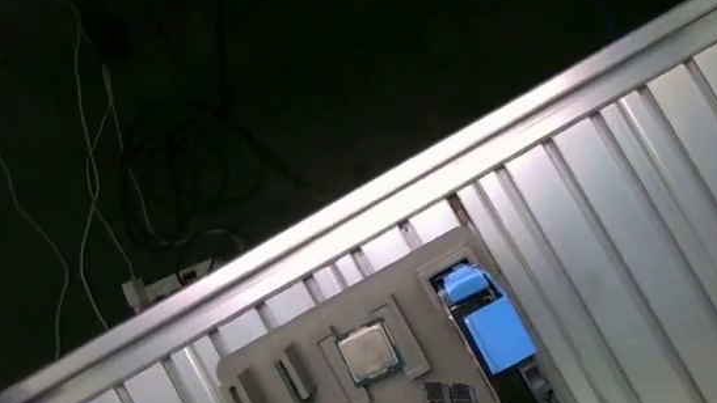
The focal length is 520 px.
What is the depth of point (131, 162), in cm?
123.9
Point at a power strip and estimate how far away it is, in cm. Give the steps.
Pixel: (138, 291)
Endpoints: (127, 300), (209, 259)
Span in the image = √((209 − 127)² + (300 − 259)²) = 92 px
Physical span ≈ 20.6 cm
Depth = focal length × physical span / span in the image = 520 × 20.6 / 92 = 116.4 cm
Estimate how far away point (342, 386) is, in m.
0.35
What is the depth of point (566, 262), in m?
0.37
